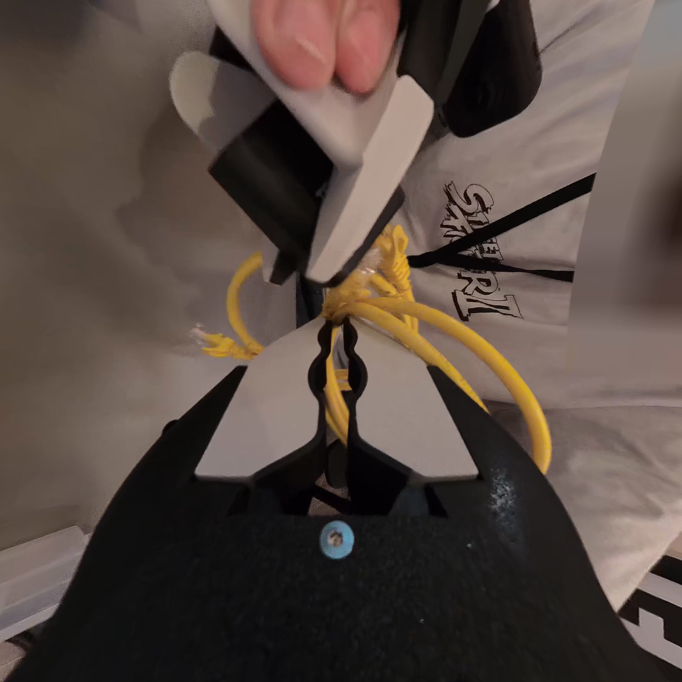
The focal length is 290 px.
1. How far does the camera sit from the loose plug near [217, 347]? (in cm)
20.1 centimetres.
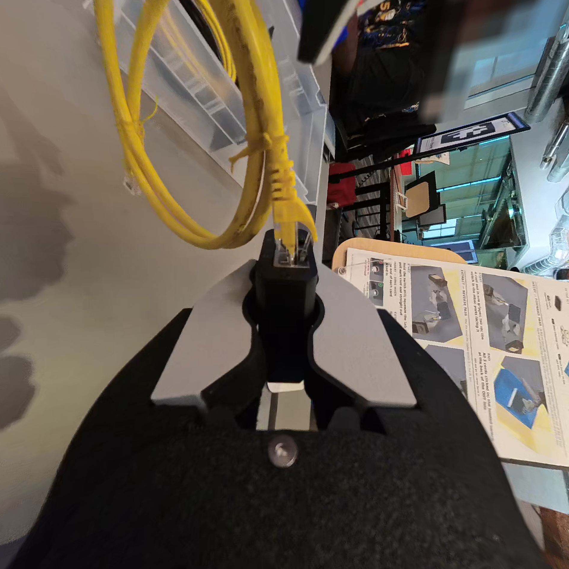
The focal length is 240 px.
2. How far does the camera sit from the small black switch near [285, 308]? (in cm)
8.5 centimetres.
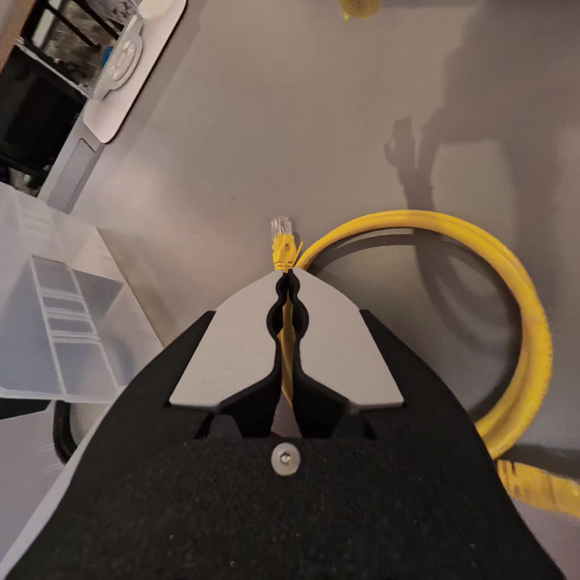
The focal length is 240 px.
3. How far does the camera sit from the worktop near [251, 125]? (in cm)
21.2 centimetres.
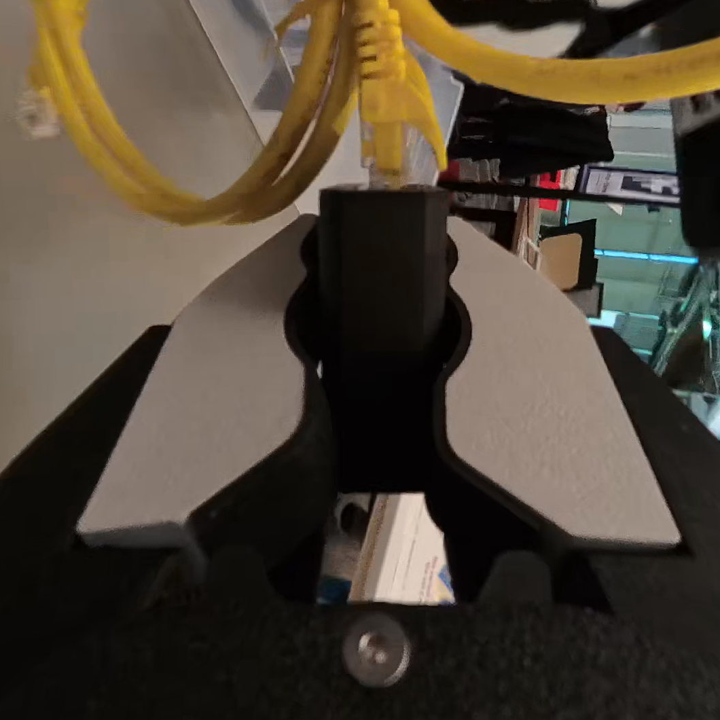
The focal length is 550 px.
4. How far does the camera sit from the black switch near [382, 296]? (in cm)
8.9 centimetres.
